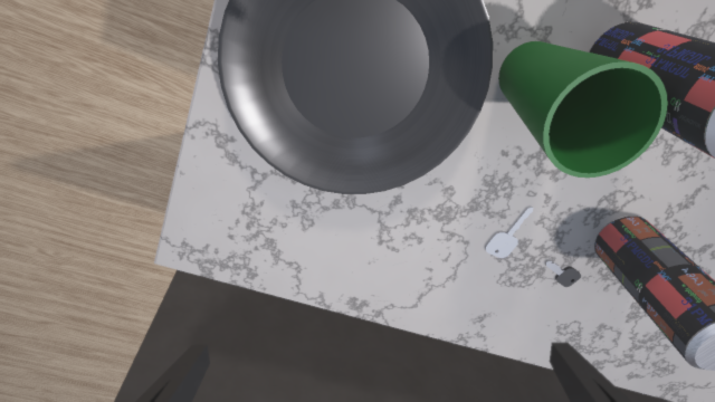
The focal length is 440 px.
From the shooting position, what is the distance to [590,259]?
0.432m

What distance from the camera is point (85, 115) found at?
1286mm

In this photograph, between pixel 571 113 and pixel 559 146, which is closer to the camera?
pixel 559 146

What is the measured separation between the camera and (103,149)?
1.341 metres

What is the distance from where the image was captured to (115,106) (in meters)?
1.277

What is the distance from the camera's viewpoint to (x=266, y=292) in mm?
434

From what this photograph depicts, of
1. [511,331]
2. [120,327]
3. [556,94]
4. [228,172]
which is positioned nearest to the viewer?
[556,94]

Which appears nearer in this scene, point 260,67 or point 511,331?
point 260,67

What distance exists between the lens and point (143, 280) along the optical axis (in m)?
1.606

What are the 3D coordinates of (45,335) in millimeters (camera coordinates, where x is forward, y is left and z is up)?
(1721, 1219, -526)

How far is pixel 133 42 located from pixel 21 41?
11.48 inches

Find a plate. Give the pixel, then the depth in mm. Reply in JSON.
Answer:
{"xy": [354, 85], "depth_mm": 330}

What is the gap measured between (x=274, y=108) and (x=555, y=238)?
28.4 cm

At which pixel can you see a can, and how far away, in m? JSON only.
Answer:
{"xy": [677, 73], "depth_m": 0.244}

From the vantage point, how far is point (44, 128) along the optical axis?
4.268ft

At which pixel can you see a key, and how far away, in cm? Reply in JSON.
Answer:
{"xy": [506, 239], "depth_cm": 41.1}

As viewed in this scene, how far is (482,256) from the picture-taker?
1.389 ft

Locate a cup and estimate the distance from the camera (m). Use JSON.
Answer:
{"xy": [590, 112], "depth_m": 0.294}

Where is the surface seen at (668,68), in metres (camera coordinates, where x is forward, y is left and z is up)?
(0.251, -0.177, 0.075)

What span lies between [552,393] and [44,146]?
1501 mm

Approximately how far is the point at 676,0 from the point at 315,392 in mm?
601
